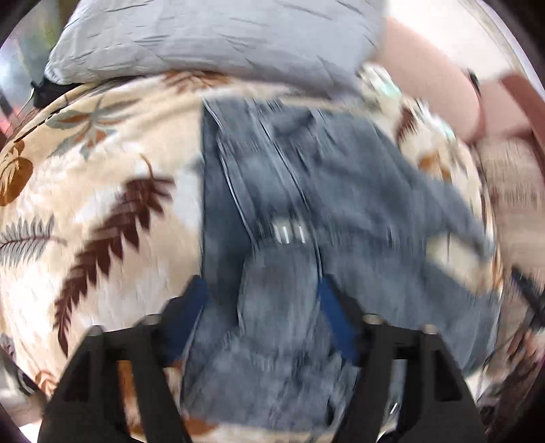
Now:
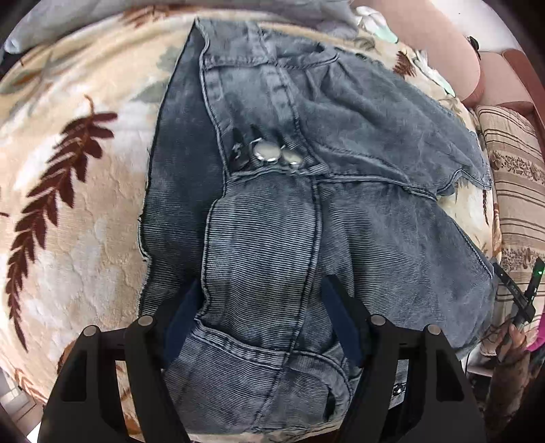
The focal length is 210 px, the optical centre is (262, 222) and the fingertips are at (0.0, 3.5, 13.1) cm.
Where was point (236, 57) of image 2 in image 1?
[247, 142]
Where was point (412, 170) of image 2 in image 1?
[400, 227]
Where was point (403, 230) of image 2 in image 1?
[391, 279]
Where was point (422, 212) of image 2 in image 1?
[408, 264]
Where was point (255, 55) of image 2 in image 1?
[260, 140]
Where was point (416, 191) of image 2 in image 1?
[403, 244]
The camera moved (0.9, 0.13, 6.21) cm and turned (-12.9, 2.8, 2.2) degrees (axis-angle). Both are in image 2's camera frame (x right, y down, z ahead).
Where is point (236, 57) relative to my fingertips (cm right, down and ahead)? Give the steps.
Match in image 1: (247, 142)
Lens distortion: too large to triangulate
Estimated depth: about 13.6 cm
Right of the camera: about -2.2 cm
Down from the camera: about -13.9 cm
From the fingertips = (right, down, depth) - fingertips = (-2.2, -13.9, 13.6) - (0.0, 3.5, 13.1) = (-2.2, -17.4, 0.5) cm
Between the fingers? no
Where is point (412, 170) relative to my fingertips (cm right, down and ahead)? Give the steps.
Match in image 1: (400, 227)
Lens distortion: too large to triangulate
Estimated depth: about 15.8 cm
Right of the camera: about 14.3 cm
Down from the camera: about -5.0 cm
From the fingertips = (right, down, depth) - fingertips = (14.3, -5.0, 15.8) - (0.0, 3.5, 13.1) = (14.3, -8.5, 2.7) cm
Between the fingers? no
